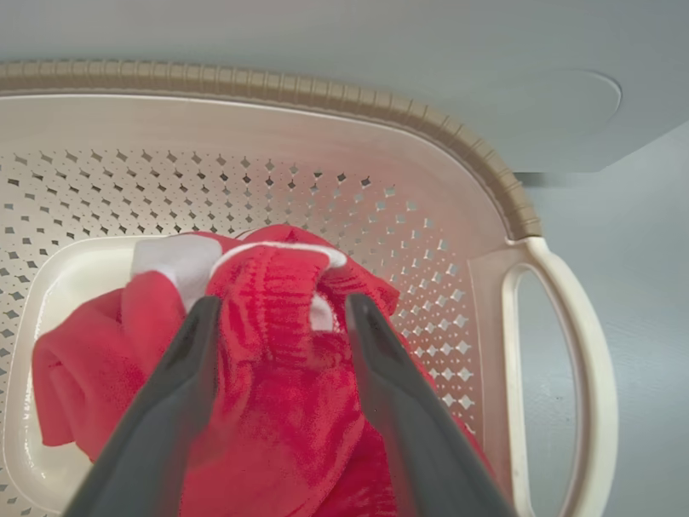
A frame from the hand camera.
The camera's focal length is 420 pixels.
> the camera and the basket at (160, 76) more than 9 cm apart? Write 1 for yes and 0 for no.
1
> Give me the range from the camera to the spot at pixel (94, 192). Use cm. Just the number.
20.8
> how much deeper in the frame is the spot at pixel (577, 232) than the spot at pixel (327, 460)
Use cm. Just the number.
19.9
> Checking: how far is the spot at pixel (688, 263) from my camera right now in cm? Just the number.
32.8
